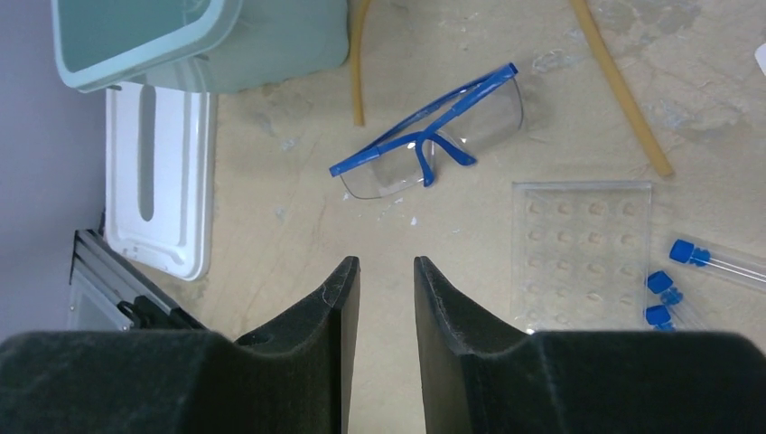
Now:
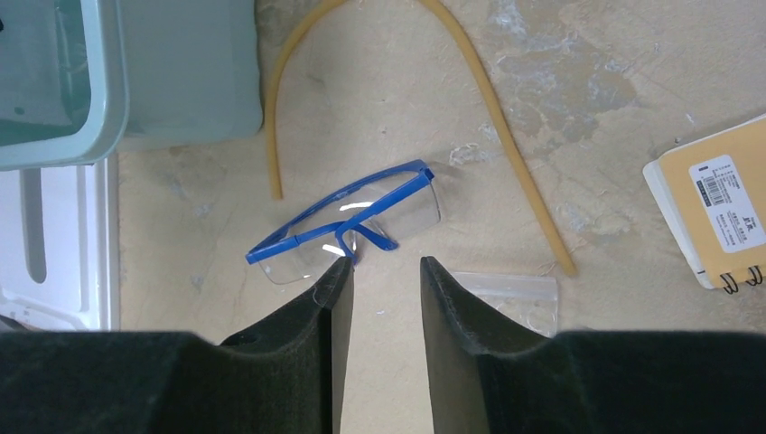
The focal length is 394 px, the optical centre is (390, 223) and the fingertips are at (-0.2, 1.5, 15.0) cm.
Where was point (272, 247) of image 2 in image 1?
[354, 159]
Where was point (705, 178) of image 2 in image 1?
out of view
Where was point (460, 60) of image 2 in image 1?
out of view
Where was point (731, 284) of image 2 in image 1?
out of view
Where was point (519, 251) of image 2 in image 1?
[606, 156]
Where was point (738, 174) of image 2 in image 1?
out of view
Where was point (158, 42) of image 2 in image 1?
out of view
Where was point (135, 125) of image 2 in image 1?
[246, 18]
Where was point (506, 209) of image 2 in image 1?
[592, 113]
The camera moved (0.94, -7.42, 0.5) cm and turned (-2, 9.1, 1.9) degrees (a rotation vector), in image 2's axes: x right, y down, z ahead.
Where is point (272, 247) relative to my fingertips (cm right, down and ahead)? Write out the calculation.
Match in image 1: (354, 159)
Lens distortion: small
Without the rotation = (354, 159) rotated by (2, -9.1, -1.9) degrees = (287, 145)
Shift in y = 145 − 247 = -102 px
Pixels from centre = 145 − 223 = -78 px
Depth = (focal length × move down − pixels from centre × move ahead) / shift = (394 × (-7.42) − (-78) × 0.5) / (-102) = (-2923.48 − (-39)) / (-102) = -2884.48 / (-102) = 28.3 cm
Right of the camera = (x − centre x) × depth / focal length = (272 − 390) × 28.3 / 394 = -8.5 cm
Down from the camera = (y − centre y) × depth / focal length = (247 − 223) × 28.3 / 394 = 1.7 cm
Offset = (right, down, depth) − fingertips = (-8.5, 1.7, 28.3) − (-0.2, 1.5, 15.0) = (-8.3, 0.2, 13.3) cm
Would closing now pinch that exact spot? no
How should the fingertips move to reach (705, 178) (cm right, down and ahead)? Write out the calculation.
Match in image 1: out of view, so can't triangulate
Depth by eye ≈ 21.1 cm
Right of the camera ≈ 17.1 cm
Down from the camera ≈ -2.4 cm
Offset = (right, down, depth) − fingertips = (17.1, -2.4, 21.1) − (-0.2, 1.5, 15.0) = (17.3, -3.9, 6.1) cm
Would closing now pinch that exact spot? no
